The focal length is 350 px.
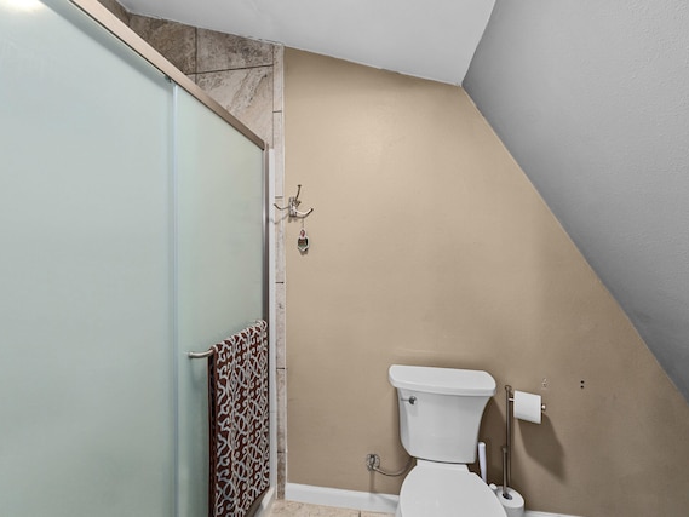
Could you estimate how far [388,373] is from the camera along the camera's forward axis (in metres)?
1.62

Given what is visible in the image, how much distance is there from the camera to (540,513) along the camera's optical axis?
1.56 metres

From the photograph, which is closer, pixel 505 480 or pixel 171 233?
pixel 171 233

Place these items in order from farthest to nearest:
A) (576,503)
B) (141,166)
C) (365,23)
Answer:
(576,503)
(365,23)
(141,166)

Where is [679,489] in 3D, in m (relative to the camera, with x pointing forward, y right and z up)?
(1.48, 1.41, -0.98)

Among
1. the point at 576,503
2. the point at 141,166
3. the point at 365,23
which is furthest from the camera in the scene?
the point at 576,503

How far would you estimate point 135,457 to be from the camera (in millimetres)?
917

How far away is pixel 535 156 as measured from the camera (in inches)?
54.0

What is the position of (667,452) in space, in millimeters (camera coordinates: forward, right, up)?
(1488, 1367, -820)

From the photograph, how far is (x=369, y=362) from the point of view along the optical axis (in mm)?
1643

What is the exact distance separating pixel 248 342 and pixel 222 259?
344 millimetres

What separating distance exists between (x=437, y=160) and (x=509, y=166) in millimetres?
313

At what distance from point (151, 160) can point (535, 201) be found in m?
1.51

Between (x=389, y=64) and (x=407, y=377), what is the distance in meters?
1.39

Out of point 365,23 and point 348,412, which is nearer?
point 365,23

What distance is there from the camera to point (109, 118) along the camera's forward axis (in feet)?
2.72

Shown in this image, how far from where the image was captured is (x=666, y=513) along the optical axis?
150 centimetres

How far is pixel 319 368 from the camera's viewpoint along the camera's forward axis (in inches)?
65.9

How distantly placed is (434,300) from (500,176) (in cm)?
64

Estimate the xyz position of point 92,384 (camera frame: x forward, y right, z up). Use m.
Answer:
(0.79, -0.58, -0.29)

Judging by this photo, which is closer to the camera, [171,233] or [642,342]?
[171,233]

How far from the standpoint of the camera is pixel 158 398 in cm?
100

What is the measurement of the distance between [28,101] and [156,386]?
2.49 feet
